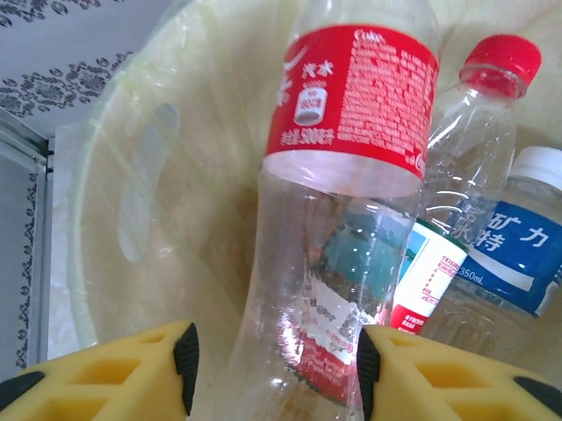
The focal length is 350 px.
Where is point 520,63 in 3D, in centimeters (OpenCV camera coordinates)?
(11.5, -7.0, 16.0)

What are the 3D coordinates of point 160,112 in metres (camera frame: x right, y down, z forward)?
(-0.060, -0.052, 0.179)

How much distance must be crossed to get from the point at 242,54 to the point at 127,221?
0.116 meters

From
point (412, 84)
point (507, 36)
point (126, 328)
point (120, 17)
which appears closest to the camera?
point (412, 84)

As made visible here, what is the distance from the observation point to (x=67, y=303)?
17.09 inches

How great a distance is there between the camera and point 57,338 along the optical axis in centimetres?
42.3

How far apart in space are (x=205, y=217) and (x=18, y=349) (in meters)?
0.386

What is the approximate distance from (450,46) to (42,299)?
528 millimetres

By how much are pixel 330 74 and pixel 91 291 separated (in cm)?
11.6

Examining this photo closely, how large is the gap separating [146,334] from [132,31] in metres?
0.397

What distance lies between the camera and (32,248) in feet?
1.590

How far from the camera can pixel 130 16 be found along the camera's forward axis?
361 millimetres

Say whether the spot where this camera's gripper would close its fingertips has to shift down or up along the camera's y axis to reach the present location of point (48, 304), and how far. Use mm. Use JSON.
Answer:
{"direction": "down", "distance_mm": 86}

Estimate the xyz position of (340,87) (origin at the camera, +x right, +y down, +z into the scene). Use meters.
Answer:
(0.021, -0.041, 0.111)

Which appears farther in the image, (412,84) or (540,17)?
(540,17)

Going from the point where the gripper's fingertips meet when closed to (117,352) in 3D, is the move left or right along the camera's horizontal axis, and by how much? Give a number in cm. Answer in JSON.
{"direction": "left", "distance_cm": 3.4}

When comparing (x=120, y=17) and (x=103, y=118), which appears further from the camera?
(x=120, y=17)

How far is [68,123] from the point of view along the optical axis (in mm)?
503

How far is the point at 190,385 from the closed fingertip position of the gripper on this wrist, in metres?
0.025

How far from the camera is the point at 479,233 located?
169mm

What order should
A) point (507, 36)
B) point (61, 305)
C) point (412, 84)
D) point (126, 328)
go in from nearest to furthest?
point (412, 84) → point (126, 328) → point (507, 36) → point (61, 305)

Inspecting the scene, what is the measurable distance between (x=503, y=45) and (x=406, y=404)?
17.5 cm

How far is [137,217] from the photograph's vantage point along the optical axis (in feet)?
0.550

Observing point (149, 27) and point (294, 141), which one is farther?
point (149, 27)

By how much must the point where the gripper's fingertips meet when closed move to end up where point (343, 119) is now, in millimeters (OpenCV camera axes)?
(21, -64, 17)

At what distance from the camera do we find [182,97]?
0.189 m

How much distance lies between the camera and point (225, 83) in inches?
8.23
